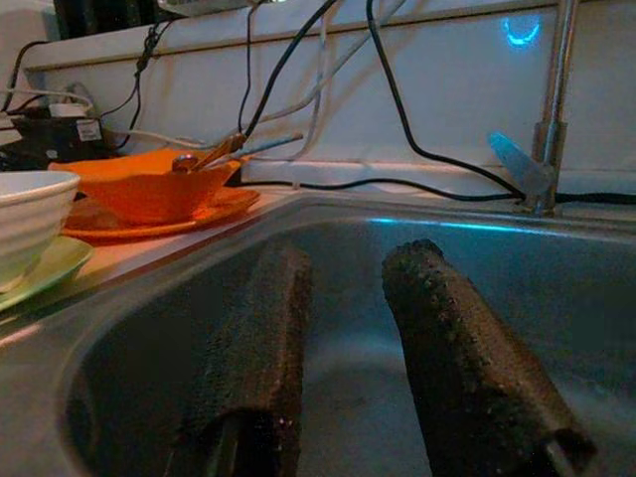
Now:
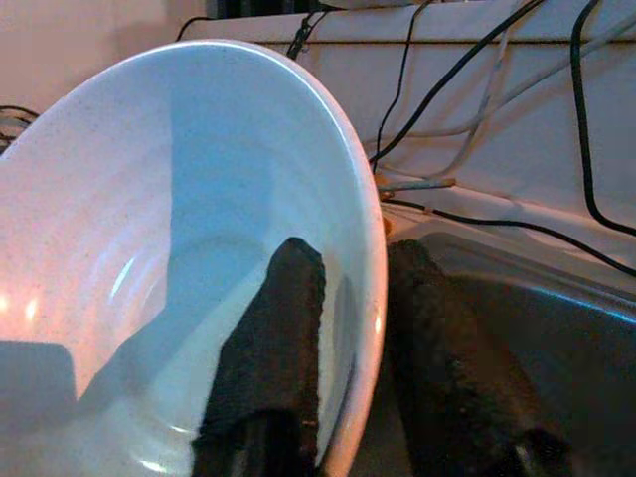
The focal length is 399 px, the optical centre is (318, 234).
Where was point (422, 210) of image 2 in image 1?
[291, 186]
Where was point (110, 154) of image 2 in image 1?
out of view
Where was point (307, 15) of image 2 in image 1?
[153, 25]
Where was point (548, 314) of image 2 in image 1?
[402, 239]
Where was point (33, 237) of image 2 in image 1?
out of view
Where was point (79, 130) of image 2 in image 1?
out of view
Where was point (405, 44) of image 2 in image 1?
[247, 44]
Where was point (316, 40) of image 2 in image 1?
[166, 48]
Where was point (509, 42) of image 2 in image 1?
[329, 30]
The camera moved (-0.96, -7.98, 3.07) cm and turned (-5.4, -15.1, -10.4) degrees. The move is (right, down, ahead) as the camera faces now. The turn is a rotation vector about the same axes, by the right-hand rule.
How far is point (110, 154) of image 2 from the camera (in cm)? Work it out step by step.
Same point in image 1: out of view, so can't triangulate
Depth by eye: about 15.0 cm
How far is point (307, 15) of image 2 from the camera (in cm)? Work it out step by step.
Same point in image 1: (153, 25)
Lens distortion: small
Without the rotation = (153, 25) rotated by (5.4, 15.1, 10.4) degrees = (303, -29)
Shift in y = -29 - 15 = -44 px
Pixels from centre = -29 - 234 = -263 px
Depth = (focal length * move down - pixels from centre * move ahead) / shift = (399 * (-7.98) - (-263) * 3.07) / (-44) = (-3184.02 - (-807.41)) / (-44) = -2376.61 / (-44) = 54.0 cm
